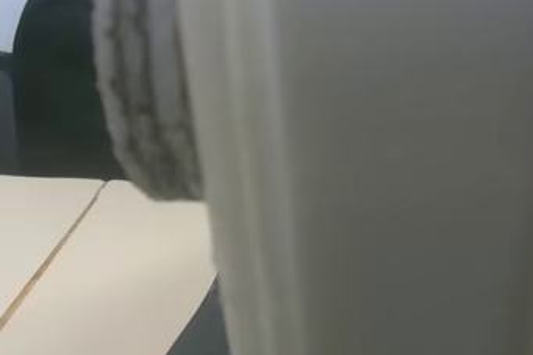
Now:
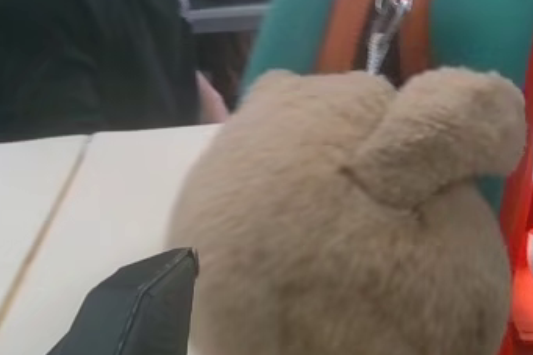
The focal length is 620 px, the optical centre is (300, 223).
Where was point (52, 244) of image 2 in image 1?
[60, 266]
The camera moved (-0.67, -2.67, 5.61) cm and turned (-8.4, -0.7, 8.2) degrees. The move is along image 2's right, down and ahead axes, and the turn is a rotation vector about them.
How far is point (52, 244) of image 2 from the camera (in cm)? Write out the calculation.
In image 1: (60, 266)
Lens distortion: small
Corrected for the turn = (60, 266) rotated by (8.4, 0.7, -8.2) degrees = (71, 208)
Disparity in y = 208 − 244 = -36 px
Pixels from centre = 208 − 223 = -15 px
Depth = (focal length × move down − pixels from centre × move ahead) / disparity = (620 × (-2.67) − (-15) × 5.61) / (-36) = (-1655.4 − (-84.15)) / (-36) = -1571.25 / (-36) = 43.6 cm
